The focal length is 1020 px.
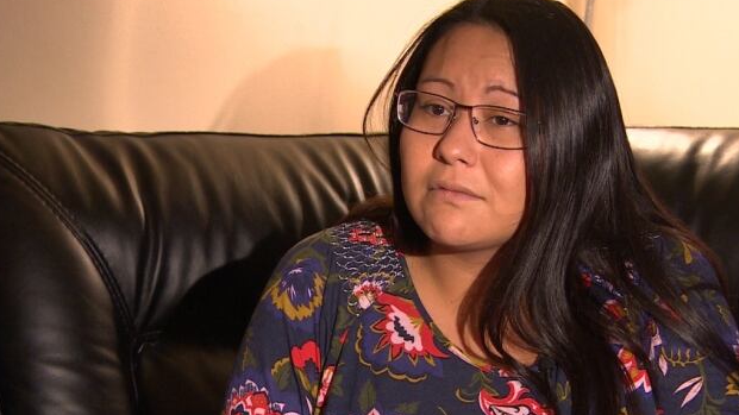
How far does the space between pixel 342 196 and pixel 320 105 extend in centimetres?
52

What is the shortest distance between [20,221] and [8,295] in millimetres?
94

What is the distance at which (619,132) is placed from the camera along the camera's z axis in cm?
120

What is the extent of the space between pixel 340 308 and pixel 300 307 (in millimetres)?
47

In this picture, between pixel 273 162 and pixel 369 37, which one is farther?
pixel 369 37

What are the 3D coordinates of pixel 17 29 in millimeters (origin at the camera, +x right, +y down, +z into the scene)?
(-580, -294, 1686)

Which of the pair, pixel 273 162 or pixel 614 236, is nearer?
pixel 614 236

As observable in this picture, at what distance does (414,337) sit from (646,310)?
27 cm

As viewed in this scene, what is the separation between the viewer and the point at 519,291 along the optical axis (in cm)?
116

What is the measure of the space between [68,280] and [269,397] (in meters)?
0.30

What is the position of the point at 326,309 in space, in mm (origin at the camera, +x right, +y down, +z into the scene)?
(-51, 121, 1201)

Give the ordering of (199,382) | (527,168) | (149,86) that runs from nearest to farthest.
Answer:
(527,168), (199,382), (149,86)

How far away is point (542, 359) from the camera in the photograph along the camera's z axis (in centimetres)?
117

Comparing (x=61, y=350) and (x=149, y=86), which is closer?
(x=61, y=350)

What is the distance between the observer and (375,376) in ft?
3.76

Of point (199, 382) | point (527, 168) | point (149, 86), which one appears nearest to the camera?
point (527, 168)

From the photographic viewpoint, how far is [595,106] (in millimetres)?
1155

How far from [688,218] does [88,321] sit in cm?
90

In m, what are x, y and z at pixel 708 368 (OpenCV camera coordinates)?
(0.39, 0.18, 1.16)

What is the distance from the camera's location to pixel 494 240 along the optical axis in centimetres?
117

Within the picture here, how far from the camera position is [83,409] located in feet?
3.96

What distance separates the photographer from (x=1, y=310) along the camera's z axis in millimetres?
1204

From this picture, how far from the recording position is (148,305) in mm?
1351
